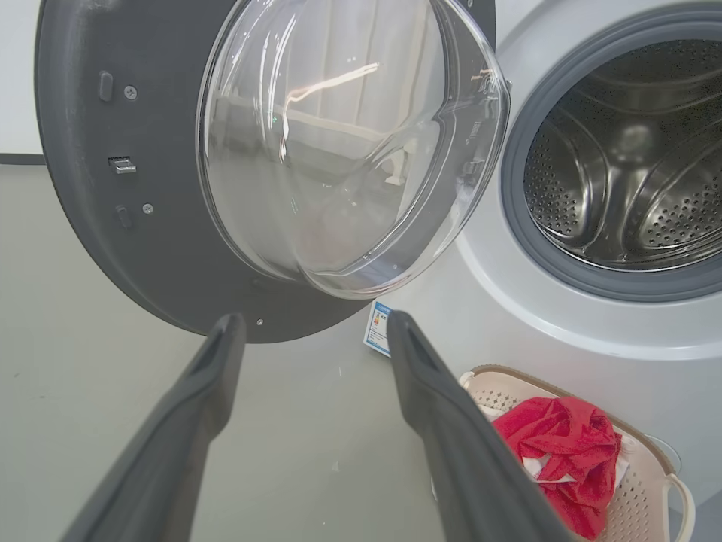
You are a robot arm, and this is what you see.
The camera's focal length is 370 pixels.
Check which of the point at 10,381 and the point at 15,130 is farther from the camera.
=> the point at 15,130
How far away does the point at 320,190 sit from the point where this was shot? Roughly is fine.
=> roughly 325 mm
For the log: distance between the point at 76,455 and the point at 58,470? Roughly is fine.
=> roughly 30 mm
Which has the lower depth value, the point at 263,247 or the point at 76,455?
=> the point at 263,247
Which has more distance from the camera: the point at 58,470 or the point at 265,214?
=> the point at 58,470
What distance separates the point at 320,190 from the point at 10,381? Roughly is fine.
=> roughly 719 mm
